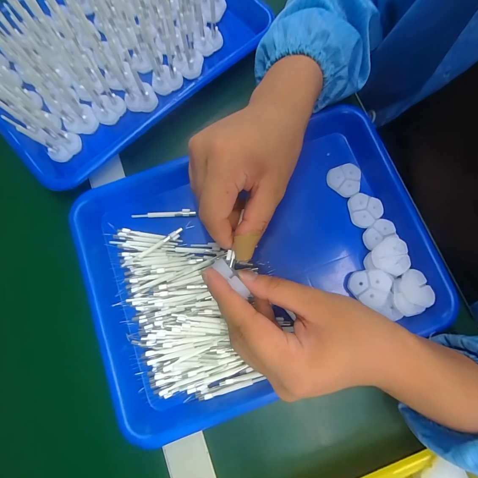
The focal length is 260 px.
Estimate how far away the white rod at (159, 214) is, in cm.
28.1
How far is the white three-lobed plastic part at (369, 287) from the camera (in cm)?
25.9
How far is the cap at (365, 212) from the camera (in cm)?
27.6
